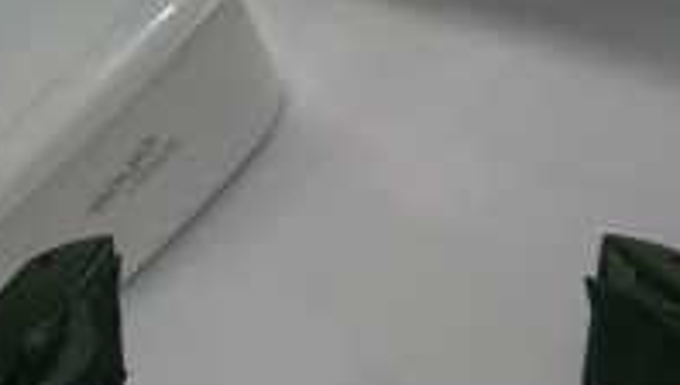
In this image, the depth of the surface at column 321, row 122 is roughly 22.6 centimeters.
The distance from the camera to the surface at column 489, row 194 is 19.7 centimeters.
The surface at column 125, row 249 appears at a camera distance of 20.3 centimeters.
